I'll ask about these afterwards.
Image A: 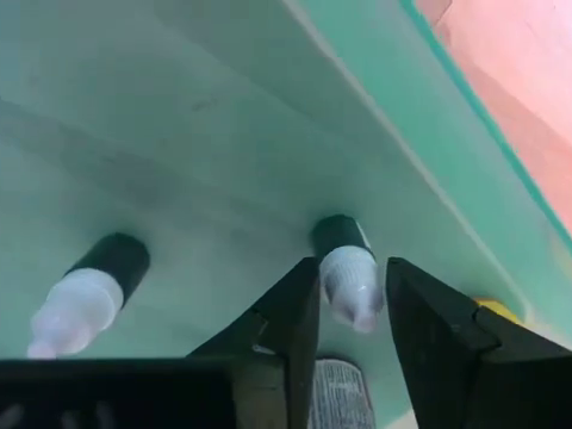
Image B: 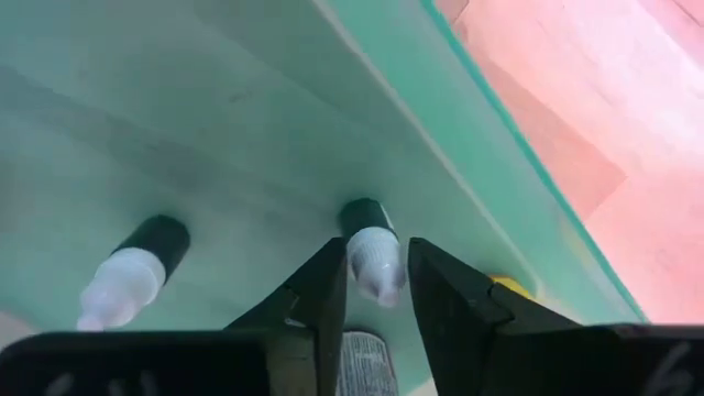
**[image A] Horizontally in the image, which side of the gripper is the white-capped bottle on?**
left

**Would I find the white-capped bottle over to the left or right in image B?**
left

